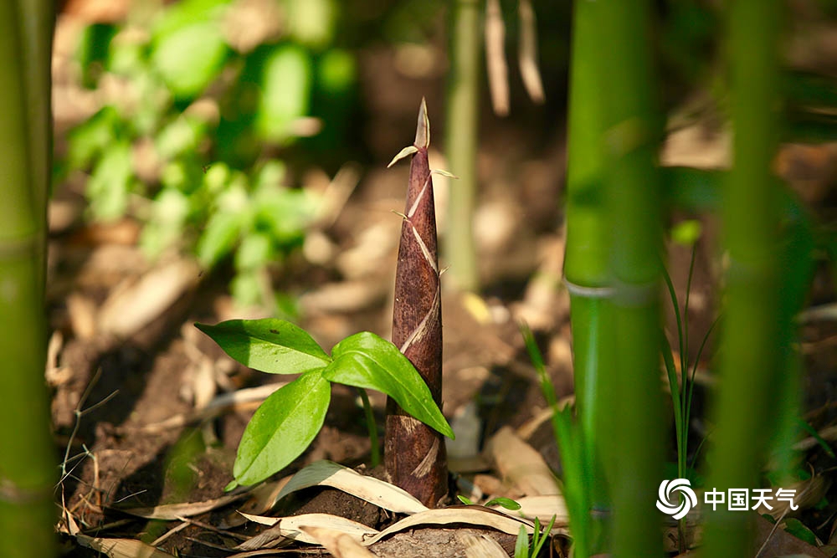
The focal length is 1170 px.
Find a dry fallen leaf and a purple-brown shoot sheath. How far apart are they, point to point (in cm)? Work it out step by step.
Dry fallen leaf: at (353, 486), depth ≈ 54.8 cm
Purple-brown shoot sheath: at (418, 333), depth ≈ 52.7 cm
Gap in the image plane ≈ 7.9 cm
Depth gap = 54.8 - 52.7 = 2.1 cm
Straight-line distance = √(gap in the image plane² + depth gap²) = √(7.9² + 2.1²) = 8.2 cm
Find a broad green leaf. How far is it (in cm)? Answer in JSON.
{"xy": [269, 345], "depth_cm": 51.9}
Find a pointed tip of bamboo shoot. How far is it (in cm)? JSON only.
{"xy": [423, 127], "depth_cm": 50.5}
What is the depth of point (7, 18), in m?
0.409
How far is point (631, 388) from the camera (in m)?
0.423
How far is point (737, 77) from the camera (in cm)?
38.1
